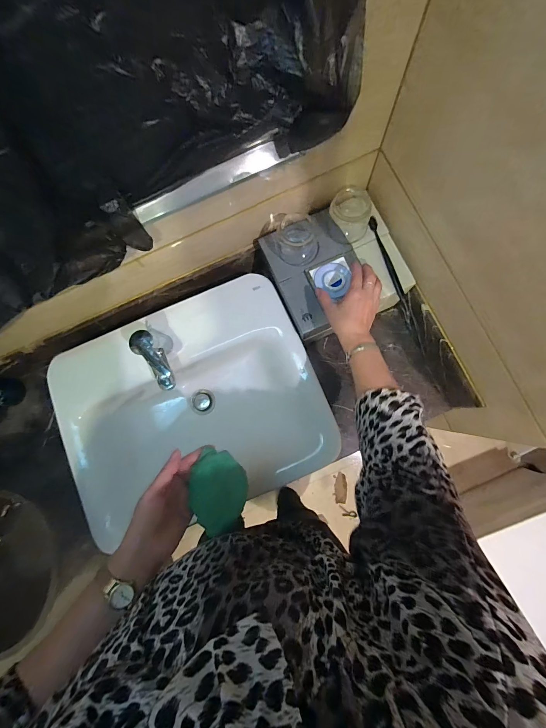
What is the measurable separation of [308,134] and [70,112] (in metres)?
0.258

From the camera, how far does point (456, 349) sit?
0.591 meters

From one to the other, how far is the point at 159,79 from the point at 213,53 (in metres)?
0.059

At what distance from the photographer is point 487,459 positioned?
3.980 feet

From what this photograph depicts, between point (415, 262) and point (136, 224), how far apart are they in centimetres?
52.0

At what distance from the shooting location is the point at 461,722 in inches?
6.20

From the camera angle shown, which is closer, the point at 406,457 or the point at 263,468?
the point at 406,457

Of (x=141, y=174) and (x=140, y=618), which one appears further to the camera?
(x=141, y=174)

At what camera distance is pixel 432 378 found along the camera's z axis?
2.303 ft

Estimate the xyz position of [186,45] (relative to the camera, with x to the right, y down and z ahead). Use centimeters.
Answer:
(-8.1, -30.2, 28.4)

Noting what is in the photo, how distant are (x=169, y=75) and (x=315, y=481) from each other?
51.99 inches

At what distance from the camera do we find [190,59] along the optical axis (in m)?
0.295

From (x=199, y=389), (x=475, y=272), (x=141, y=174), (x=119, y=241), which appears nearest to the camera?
(x=141, y=174)

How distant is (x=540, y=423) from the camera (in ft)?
1.569

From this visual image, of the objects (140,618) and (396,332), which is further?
(396,332)

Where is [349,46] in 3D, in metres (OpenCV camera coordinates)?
(0.071, -0.295, 0.279)

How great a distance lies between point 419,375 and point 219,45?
65.7 centimetres

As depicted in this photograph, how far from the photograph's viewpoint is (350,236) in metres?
0.620

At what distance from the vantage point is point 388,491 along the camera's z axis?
0.340m

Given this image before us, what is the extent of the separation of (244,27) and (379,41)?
23.2 cm

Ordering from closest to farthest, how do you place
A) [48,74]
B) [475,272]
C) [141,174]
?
[48,74] < [141,174] < [475,272]

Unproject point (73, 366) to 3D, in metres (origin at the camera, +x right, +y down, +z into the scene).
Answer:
(-0.438, 0.005, 0.659)

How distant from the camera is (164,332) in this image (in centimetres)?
64.8
